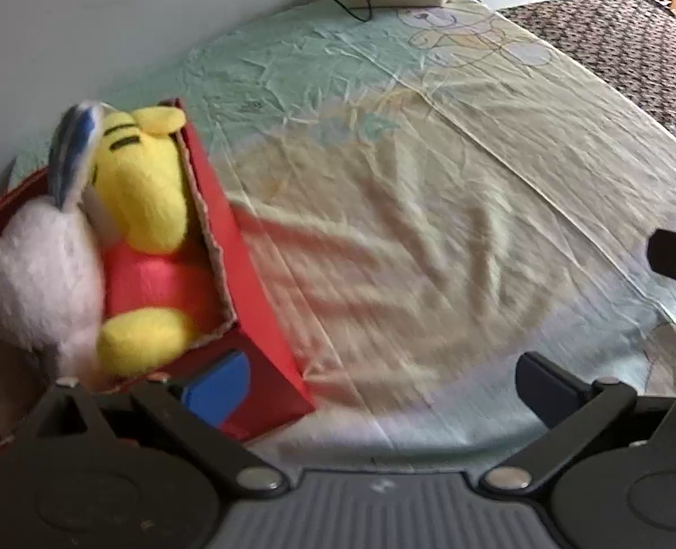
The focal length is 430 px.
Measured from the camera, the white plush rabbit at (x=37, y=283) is 15 cm away.
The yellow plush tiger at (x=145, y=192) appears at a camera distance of 18 cm.
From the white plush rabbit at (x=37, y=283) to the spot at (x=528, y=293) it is 30 cm.
